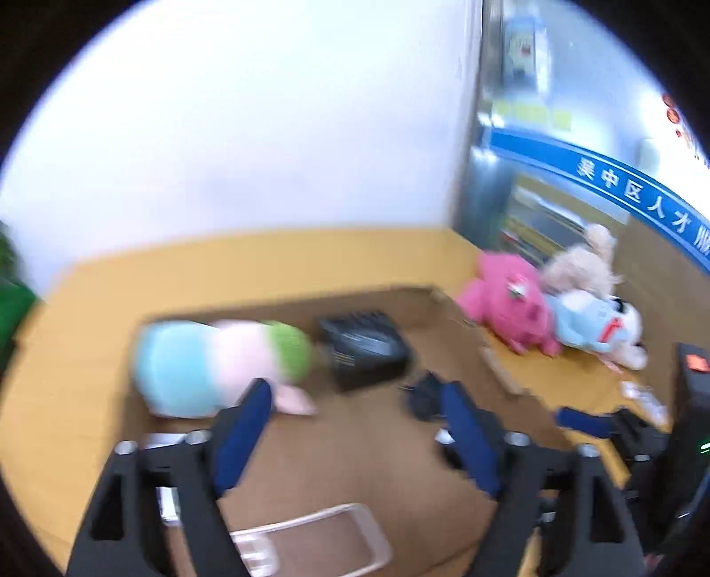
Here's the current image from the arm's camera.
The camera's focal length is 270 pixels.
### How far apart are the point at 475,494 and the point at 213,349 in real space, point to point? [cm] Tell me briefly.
distance from the point at 475,494 to the point at 213,349 is roughly 30.8 cm

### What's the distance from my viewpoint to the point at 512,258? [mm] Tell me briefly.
The depth of the point at 512,258 is 530 mm.

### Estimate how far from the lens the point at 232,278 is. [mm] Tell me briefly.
The point at 232,278 lies at roughly 529 mm from the camera.

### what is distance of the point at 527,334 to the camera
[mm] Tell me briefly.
The point at 527,334 is at a depth of 408 mm.

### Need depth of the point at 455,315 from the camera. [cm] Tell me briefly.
In this image, the depth of the point at 455,315 is roughly 40.5 cm.

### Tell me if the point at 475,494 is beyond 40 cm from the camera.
No

